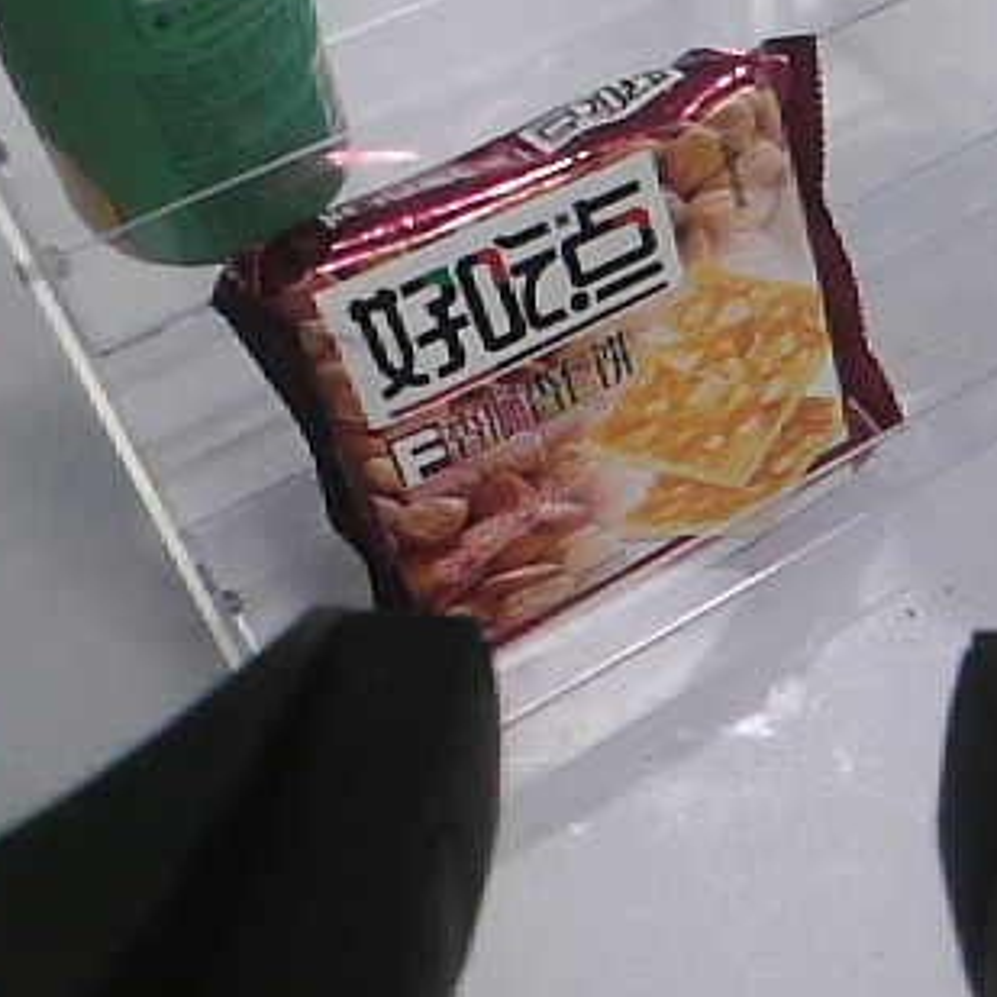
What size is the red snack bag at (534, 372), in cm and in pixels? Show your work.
Actual size ≈ 13.7 cm
Endpoints: (319, 472), (835, 234)
Size in pixels = √((835 − 319)² + (472 − 234)²) = 568 px
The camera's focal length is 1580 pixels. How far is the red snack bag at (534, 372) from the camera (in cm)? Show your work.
Distance from the camera = focal length × actual size ÷ size in pixels = 1580 × 13.7 ÷ 568 = 38.1 cm
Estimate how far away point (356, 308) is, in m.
0.329
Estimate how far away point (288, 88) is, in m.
0.347
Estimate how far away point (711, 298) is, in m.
0.374
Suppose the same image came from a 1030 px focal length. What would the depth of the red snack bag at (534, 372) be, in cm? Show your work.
Distance from the camera = focal length × actual size ÷ size in pixels = 1030 × 13.7 ÷ 568 = 24.8 cm
